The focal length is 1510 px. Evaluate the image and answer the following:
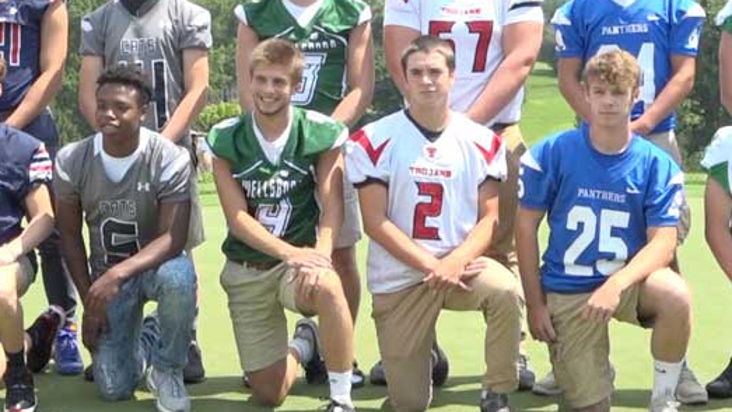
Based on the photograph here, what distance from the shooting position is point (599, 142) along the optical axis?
598 centimetres

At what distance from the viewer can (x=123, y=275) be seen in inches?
244

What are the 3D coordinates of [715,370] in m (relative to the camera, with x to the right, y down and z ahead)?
(1.54, 0.72, 6.76)

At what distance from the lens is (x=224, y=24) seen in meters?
79.0

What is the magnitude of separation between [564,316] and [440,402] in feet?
2.22

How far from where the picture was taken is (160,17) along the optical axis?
6994 millimetres

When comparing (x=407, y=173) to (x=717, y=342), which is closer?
(x=407, y=173)

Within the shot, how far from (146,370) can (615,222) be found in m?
2.03

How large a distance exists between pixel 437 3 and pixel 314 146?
976 mm

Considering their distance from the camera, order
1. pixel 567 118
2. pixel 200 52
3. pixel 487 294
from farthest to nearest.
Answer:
pixel 567 118
pixel 200 52
pixel 487 294

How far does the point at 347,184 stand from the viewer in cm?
631

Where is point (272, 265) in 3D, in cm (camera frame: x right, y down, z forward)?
(-39, 25, 625)

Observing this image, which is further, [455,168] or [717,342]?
[717,342]

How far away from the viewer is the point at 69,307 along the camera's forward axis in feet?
23.8

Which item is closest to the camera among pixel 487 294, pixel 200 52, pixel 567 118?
pixel 487 294

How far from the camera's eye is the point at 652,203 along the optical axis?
5.96m

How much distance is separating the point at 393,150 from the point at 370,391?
1.10 meters

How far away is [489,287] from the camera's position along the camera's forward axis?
5839 mm

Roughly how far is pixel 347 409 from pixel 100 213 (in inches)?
58.5

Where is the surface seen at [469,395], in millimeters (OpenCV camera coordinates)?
(428, 786, 6329)

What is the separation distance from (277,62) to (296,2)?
2.61ft

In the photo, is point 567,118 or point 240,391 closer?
point 240,391

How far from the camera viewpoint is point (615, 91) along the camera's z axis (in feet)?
19.2
